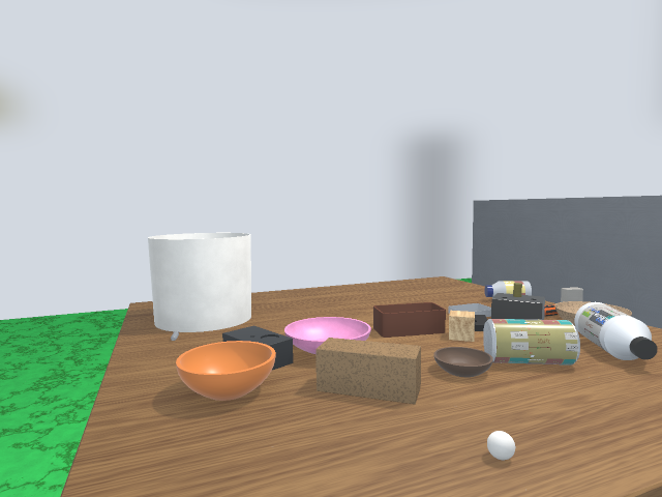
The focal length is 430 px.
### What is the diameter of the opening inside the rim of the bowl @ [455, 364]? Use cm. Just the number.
8

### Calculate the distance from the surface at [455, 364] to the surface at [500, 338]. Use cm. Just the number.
9

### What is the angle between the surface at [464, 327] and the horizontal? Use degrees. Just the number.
90

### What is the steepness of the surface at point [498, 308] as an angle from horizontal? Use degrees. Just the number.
90

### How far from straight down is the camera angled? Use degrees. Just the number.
84

